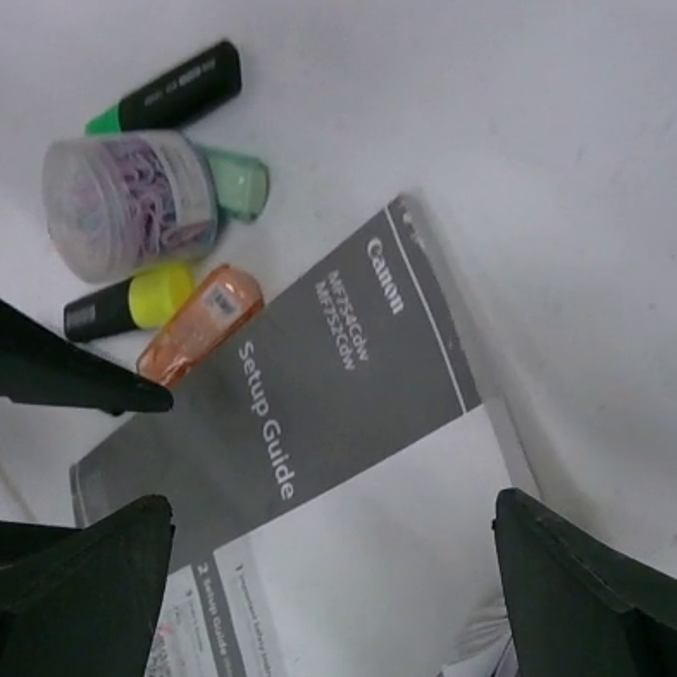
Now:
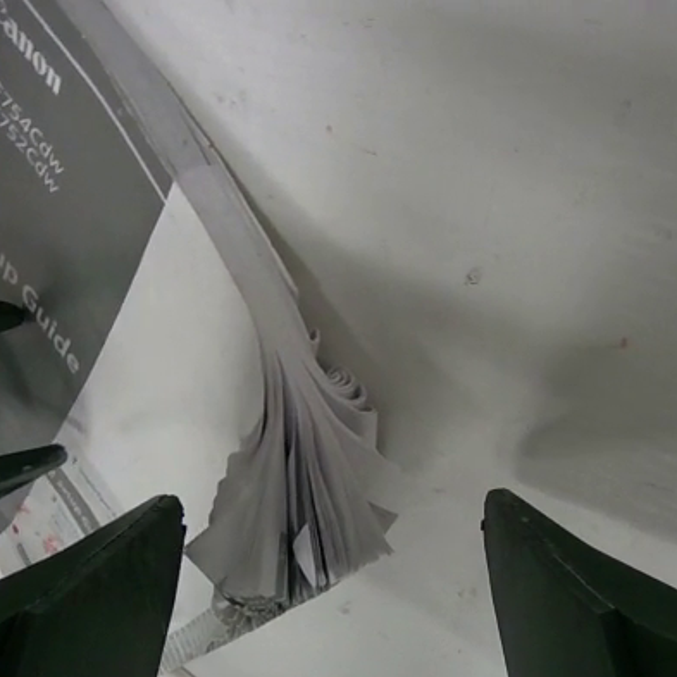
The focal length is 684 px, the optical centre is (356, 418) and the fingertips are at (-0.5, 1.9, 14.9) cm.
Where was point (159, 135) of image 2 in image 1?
[476, 369]
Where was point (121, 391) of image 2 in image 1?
[328, 527]
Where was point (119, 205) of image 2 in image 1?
[413, 400]
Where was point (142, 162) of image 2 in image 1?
[454, 381]
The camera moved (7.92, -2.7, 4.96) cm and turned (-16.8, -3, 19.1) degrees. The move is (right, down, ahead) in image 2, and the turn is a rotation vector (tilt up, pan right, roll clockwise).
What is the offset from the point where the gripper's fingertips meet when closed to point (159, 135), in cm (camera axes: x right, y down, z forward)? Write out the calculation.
In image 1: (476, 369)
Lens distortion: small
Corrected for the turn = (476, 369) rotated by (16.8, 3, -19.1) degrees = (464, 111)
Disparity in x = 464 - 159 = 305 px
Pixels from centre = 464 - 356 = 108 px
Depth = (focal length · move right - pixels from centre · move ahead) / disparity = (684 · 7.92 - 108 · 4.96) / 305 = (5417.28 - 535.68) / 305 = 4881.6 / 305 = 16.0 cm
Right of the camera = (x - centre x) · depth / focal length = (159 - 356) · 16.0 / 684 = -4.6 cm
Down from the camera = (y - centre y) · depth / focal length = (135 - 418) · 16.0 / 684 = -6.6 cm
From the fingertips = (right, down, depth) - fingertips = (-4.6, -6.6, 16.0) - (-0.5, 1.9, 14.9) = (-4.1, -8.5, 1.1) cm
If I closed now, would that point be between the fingertips? no
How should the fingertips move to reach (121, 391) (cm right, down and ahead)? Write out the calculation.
In image 1: (328, 527)
Lens distortion: small
Corrected for the turn = (328, 527) rotated by (16.8, 3, -19.1) degrees = (367, 326)
Disparity in x = 367 - 121 = 246 px
Pixels from centre = 367 - 356 = 11 px
Depth = (focal length · move right - pixels from centre · move ahead) / disparity = (684 · 7.92 - 11 · 4.96) / 246 = (5417.28 - 54.56) / 246 = 5362.72 / 246 = 21.8 cm
Right of the camera = (x - centre x) · depth / focal length = (121 - 356) · 21.8 / 684 = -7.5 cm
Down from the camera = (y - centre y) · depth / focal length = (391 - 418) · 21.8 / 684 = -0.9 cm
From the fingertips = (right, down, depth) - fingertips = (-7.5, -0.9, 21.8) - (-0.5, 1.9, 14.9) = (-7.0, -2.8, 6.9) cm
If I closed now, would that point be between the fingertips? no
